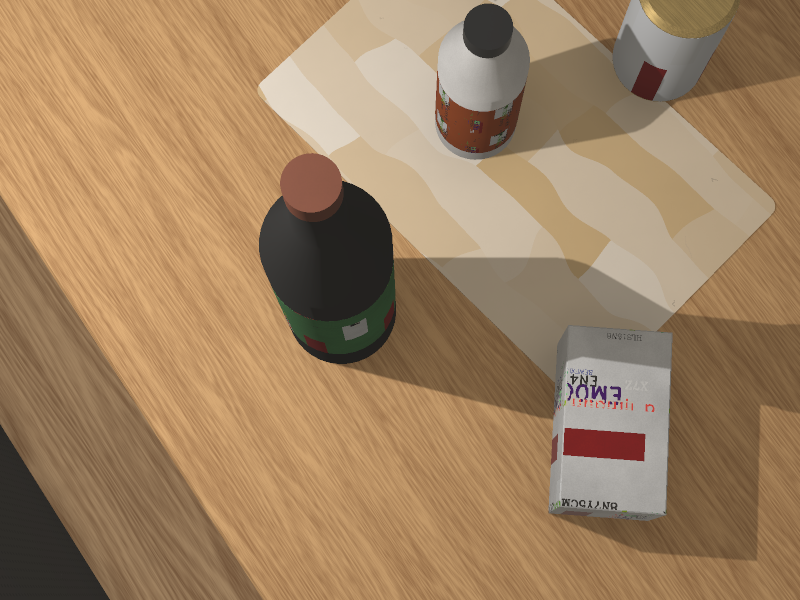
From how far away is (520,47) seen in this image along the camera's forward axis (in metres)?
0.850

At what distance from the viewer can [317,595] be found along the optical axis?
0.907 m

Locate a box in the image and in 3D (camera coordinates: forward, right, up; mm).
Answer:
(611,423), at (860, 134, -78)

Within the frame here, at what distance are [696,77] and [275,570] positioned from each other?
448mm

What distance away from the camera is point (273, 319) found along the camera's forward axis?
948mm

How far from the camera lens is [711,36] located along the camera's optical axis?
0.868m

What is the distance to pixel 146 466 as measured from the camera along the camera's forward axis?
1810 millimetres

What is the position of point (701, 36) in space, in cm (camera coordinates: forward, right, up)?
(86.3, 19.2, 16.8)

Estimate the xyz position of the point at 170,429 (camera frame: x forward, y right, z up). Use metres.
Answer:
(0.932, -0.158, -0.089)

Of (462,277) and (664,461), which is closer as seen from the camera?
(664,461)

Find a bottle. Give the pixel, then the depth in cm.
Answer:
(480,83), 84.5 cm

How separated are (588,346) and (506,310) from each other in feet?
0.303

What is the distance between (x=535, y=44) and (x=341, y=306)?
0.326 meters

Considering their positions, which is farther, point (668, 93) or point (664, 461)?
point (668, 93)

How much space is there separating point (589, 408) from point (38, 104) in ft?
1.490

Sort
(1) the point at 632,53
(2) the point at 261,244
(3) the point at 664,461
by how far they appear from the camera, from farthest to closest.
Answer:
(1) the point at 632,53
(3) the point at 664,461
(2) the point at 261,244

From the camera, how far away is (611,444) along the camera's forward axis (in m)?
0.857

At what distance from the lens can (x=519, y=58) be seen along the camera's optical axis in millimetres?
848

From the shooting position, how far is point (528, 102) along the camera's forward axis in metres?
0.979
